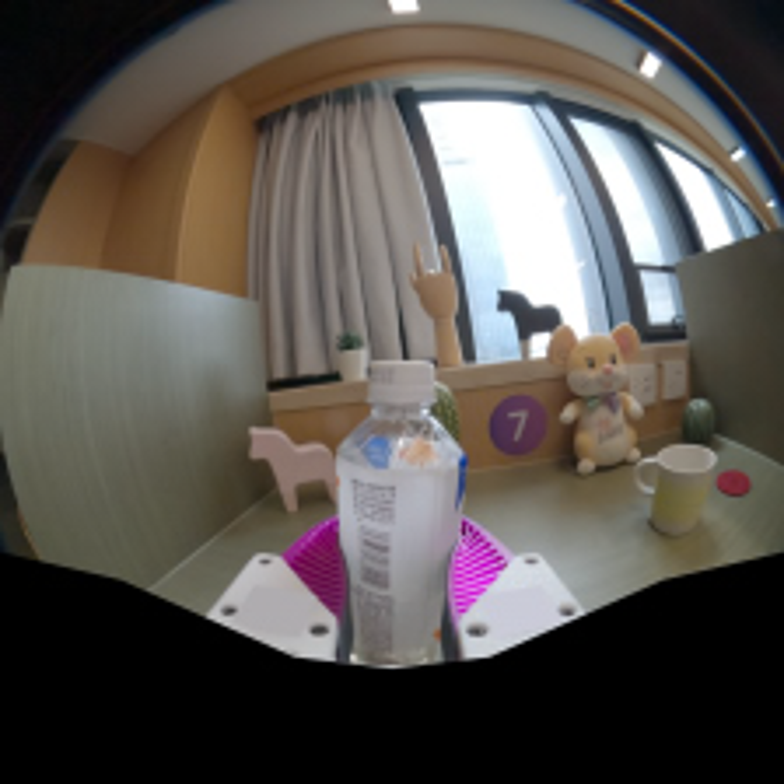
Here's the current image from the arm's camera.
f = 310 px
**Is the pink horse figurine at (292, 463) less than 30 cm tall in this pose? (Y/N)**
Y

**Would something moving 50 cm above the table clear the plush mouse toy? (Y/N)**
Y

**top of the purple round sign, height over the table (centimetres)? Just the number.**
12.9

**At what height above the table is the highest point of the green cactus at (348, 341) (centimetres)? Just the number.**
28.9

